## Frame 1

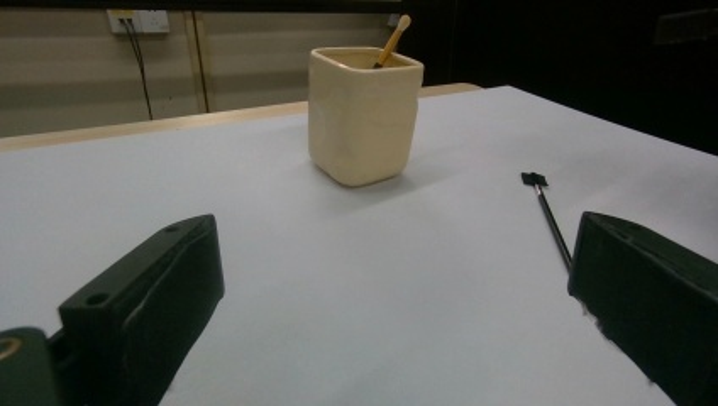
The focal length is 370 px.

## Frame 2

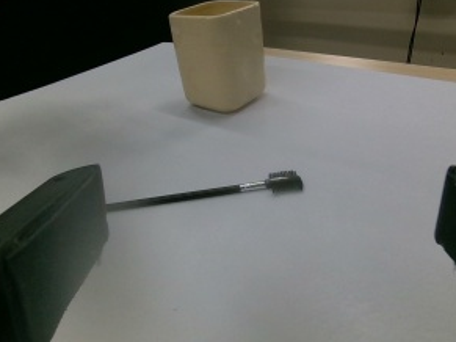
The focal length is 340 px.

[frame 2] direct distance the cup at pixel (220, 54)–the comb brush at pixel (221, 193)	16 cm
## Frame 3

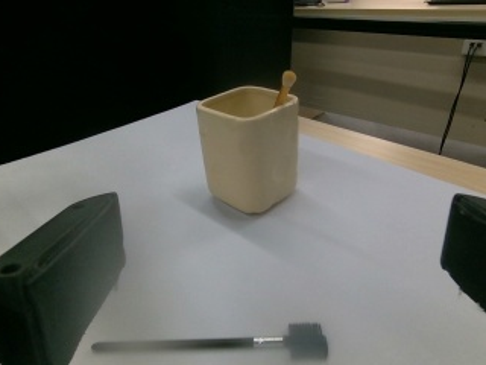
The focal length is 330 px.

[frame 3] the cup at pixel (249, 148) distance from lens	30 cm
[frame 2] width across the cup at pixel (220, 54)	10 cm
